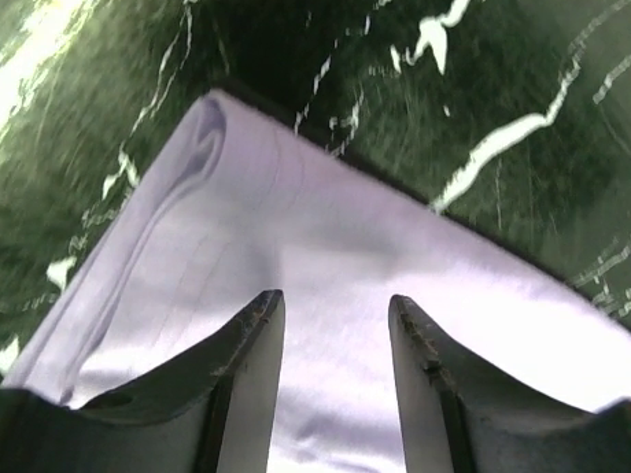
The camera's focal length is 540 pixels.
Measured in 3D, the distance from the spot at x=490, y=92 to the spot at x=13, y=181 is 123 millimeters.
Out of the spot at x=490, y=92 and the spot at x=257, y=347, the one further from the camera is the spot at x=490, y=92.
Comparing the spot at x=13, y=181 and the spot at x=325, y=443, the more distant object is the spot at x=325, y=443.
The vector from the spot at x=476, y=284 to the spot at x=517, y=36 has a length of 75 millimeters.
